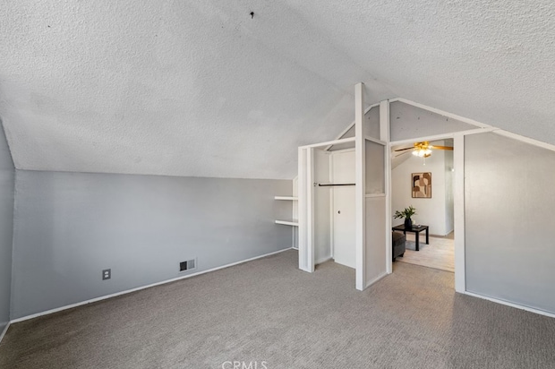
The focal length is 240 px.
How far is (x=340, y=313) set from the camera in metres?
2.32

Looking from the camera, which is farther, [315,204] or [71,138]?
[315,204]

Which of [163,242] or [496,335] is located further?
[163,242]

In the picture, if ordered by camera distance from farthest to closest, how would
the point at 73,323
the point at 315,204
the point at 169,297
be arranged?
1. the point at 315,204
2. the point at 169,297
3. the point at 73,323

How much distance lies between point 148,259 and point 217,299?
104cm

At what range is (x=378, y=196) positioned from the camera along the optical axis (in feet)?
10.5

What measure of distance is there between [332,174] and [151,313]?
3.14 m

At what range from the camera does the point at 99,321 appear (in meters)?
2.16

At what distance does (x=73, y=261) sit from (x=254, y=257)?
2410 mm

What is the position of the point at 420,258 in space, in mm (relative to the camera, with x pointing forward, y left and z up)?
(4116, -2475, -1279)

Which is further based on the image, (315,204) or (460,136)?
(315,204)

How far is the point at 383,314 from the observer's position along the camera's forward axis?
7.50 feet

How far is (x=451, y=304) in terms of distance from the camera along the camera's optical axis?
2.50 m

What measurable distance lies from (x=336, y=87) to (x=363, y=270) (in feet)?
7.56

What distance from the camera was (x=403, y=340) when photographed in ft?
6.25

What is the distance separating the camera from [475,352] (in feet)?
5.82

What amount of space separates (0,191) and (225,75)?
201cm

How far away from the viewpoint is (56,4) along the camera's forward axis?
133 cm

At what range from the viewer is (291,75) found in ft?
8.30

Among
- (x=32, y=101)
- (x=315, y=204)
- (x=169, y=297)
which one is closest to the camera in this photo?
(x=32, y=101)

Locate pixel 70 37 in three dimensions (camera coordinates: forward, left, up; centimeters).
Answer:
(149, 131, 93)

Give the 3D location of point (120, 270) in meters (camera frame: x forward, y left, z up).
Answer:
(2.72, 1.81, -0.98)

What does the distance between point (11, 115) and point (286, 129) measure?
2.64 meters
